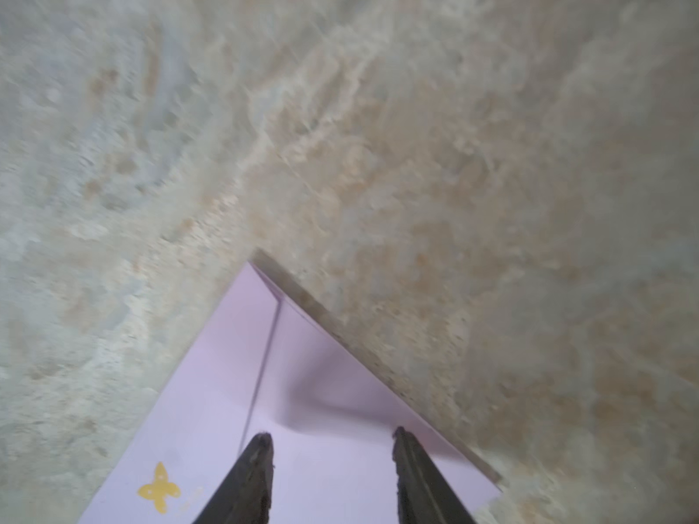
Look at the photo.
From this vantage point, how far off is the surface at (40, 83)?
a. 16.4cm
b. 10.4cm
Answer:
b.
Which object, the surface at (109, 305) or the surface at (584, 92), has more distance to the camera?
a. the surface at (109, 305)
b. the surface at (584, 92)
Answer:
a.
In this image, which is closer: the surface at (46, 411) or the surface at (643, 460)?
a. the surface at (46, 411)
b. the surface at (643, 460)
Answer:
b.
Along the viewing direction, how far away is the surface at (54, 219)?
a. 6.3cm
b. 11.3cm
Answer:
b.
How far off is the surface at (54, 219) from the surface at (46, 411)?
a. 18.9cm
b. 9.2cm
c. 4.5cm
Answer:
b.
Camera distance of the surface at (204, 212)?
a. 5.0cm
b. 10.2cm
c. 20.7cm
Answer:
b.
